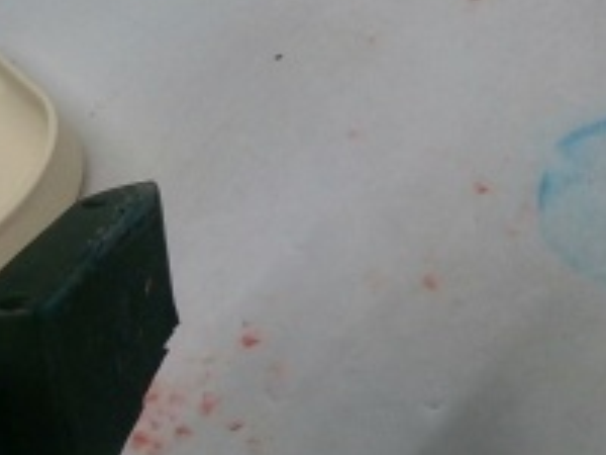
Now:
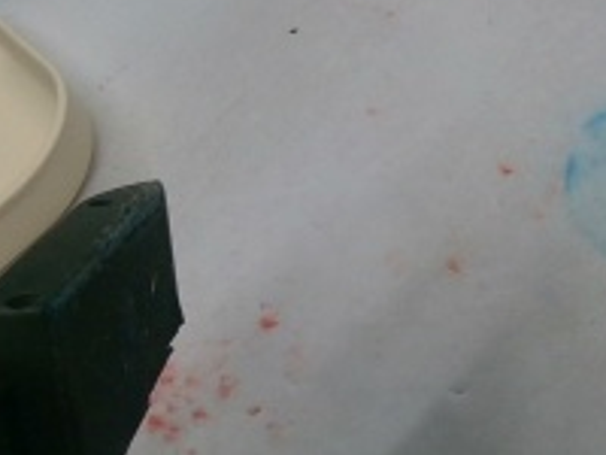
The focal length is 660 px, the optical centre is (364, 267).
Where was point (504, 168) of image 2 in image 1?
[479, 187]
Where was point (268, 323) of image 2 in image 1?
[249, 340]
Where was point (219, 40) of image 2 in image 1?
[207, 67]
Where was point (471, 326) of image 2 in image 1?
[446, 341]
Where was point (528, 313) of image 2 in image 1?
[503, 328]
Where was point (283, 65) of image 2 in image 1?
[268, 90]
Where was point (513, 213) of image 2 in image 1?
[488, 231]
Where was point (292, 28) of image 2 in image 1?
[277, 55]
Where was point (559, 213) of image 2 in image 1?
[533, 230]
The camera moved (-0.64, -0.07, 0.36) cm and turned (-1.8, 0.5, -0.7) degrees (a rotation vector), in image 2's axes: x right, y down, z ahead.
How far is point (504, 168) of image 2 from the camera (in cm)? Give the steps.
Same point in image 1: (479, 187)
Lens distortion: small
With the camera's turn undone = (479, 187) rotated by (1.8, -0.5, 0.7) degrees = (475, 167)
Shift in x = 475 - 504 = -29 px
Pixels from centre = 475 - 364 = 111 px
Depth = (focal length * move right - pixels from centre * move ahead) / shift = (660 * (-0.64) - 111 * 0.36) / (-29) = (-422.4 - 39.96) / (-29) = -462.36 / (-29) = 15.9 cm
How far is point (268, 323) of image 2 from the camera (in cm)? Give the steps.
Same point in image 1: (249, 340)
Lens distortion: small
With the camera's turn undone = (249, 340) rotated by (1.8, -0.5, 0.7) degrees = (243, 318)
Shift in x = 243 - 268 = -25 px
Pixels from centre = 243 - 364 = -121 px
Depth = (focal length * move right - pixels from centre * move ahead) / shift = (660 * (-0.64) - (-121) * 0.36) / (-25) = (-422.4 - (-43.56)) / (-25) = -378.84 / (-25) = 15.2 cm
